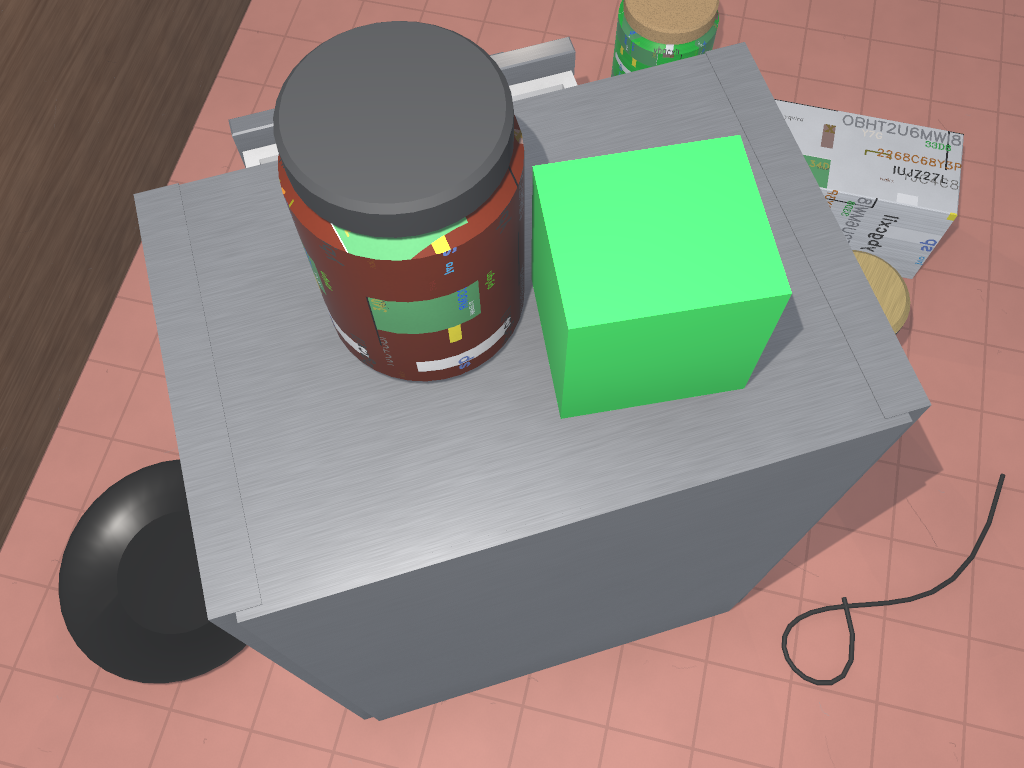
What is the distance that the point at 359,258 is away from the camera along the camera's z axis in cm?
27.2

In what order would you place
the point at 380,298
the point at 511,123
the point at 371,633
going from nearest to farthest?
the point at 511,123
the point at 380,298
the point at 371,633

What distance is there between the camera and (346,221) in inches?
10.30

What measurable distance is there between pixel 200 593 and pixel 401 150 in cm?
47.7

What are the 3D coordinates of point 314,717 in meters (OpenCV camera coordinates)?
(-0.125, 0.211, 0.627)

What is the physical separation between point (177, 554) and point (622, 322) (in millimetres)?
479

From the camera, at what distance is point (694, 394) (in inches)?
13.58

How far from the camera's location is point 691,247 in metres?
0.292

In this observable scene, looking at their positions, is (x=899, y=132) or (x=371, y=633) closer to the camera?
(x=371, y=633)

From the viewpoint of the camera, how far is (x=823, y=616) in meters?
0.648

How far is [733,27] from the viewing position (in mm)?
851

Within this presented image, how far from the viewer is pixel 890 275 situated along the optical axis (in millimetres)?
611

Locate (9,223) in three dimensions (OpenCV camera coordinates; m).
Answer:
(-0.442, -0.141, 0.871)

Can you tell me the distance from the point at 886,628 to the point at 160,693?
18.51 inches

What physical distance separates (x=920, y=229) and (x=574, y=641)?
0.378m

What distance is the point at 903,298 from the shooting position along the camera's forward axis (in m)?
0.605

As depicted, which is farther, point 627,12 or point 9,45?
point 9,45
